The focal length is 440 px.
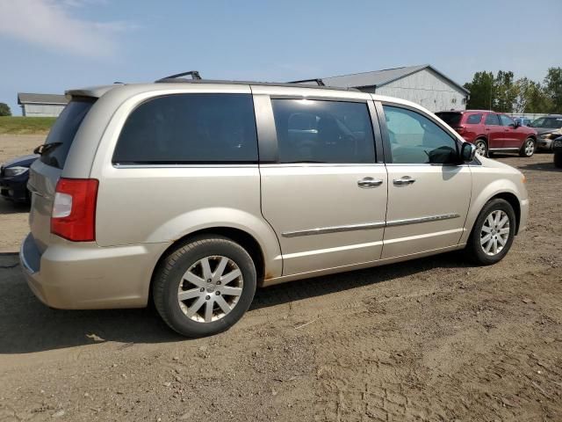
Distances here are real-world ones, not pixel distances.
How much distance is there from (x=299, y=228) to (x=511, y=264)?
9.34 ft

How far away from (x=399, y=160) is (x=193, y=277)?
215cm

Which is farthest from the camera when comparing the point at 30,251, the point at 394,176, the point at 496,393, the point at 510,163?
the point at 510,163

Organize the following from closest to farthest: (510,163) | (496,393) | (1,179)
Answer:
(496,393), (1,179), (510,163)

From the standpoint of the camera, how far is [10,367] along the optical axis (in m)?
2.89

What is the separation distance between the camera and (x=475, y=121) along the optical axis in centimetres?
1501

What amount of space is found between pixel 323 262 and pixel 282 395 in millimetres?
1340

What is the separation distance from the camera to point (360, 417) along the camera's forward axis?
246 centimetres

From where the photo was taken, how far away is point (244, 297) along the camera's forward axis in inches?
134

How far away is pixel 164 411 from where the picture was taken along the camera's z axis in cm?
249

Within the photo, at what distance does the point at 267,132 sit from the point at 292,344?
5.23 ft

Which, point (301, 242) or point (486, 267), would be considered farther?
point (486, 267)

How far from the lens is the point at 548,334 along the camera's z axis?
11.1ft

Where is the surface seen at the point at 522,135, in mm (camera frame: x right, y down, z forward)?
(9099, -2834, 16781)

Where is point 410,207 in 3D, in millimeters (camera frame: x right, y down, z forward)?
(1195, -28, 4102)

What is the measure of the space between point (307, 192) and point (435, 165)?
4.98ft

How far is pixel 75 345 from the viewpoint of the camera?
3186 mm

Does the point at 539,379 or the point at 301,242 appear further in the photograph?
the point at 301,242

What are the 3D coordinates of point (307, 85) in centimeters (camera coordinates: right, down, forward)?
(23, -107, 381)

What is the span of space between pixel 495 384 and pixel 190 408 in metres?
1.86

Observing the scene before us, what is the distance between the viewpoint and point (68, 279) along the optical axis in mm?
2824

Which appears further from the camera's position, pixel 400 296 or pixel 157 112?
pixel 400 296

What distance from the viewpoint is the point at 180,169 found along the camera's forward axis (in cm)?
304
